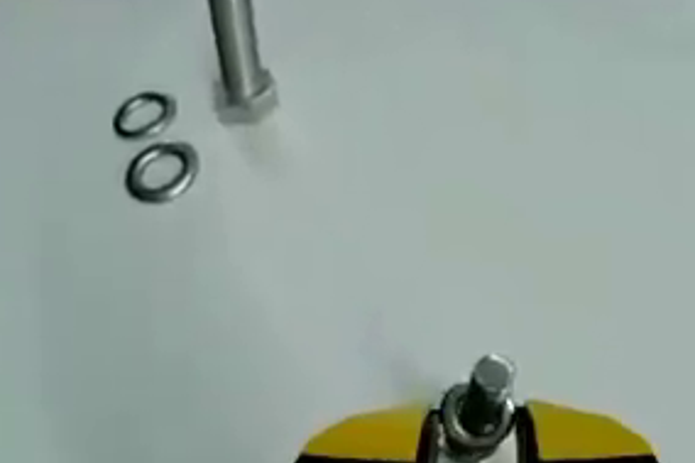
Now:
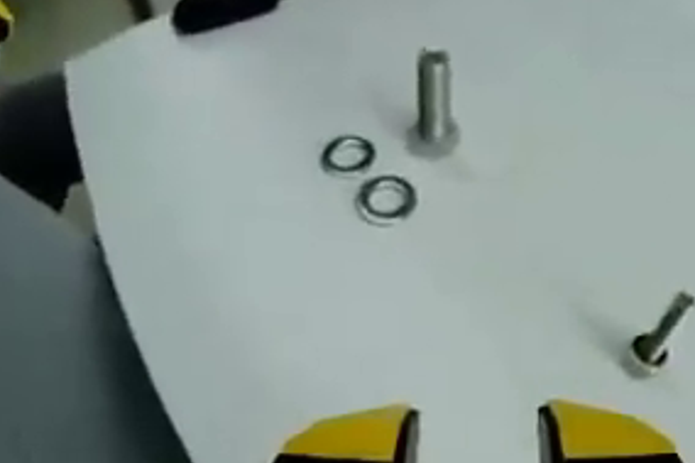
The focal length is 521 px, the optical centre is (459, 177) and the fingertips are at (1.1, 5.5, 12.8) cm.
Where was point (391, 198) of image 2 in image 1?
[163, 171]
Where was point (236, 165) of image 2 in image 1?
[40, 123]
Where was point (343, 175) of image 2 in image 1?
[131, 140]
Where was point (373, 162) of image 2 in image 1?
[167, 126]
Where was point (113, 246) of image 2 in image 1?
out of view
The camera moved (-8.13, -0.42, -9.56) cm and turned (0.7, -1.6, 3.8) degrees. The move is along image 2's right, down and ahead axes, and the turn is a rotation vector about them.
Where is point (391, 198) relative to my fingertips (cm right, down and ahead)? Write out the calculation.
Same point in image 1: (163, 171)
Lens distortion: too large to triangulate
Depth by eye ≈ 30.7 cm
Right of the camera = (x - centre x) * depth / focal length = (391 - 459) * 30.7 / 521 = -4.0 cm
Down from the camera = (y - centre y) * depth / focal length = (198 - 177) * 30.7 / 521 = 1.2 cm
Offset = (right, down, depth) - fingertips = (-4.0, 1.2, 30.7) - (1.1, 5.5, 12.8) = (-5.1, -4.3, 17.9) cm
Would the fingertips close on that exact spot? no
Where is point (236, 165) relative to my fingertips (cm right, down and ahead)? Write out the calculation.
Same point in image 1: (40, 123)
Lens distortion: too large to triangulate
Depth by eye ≈ 32.2 cm
Right of the camera ≈ -14.8 cm
Down from the camera ≈ -0.8 cm
Offset = (right, down, depth) - fingertips = (-14.8, -0.8, 32.2) - (1.1, 5.5, 12.8) = (-15.9, -6.3, 19.4) cm
Would the fingertips close on that exact spot? no
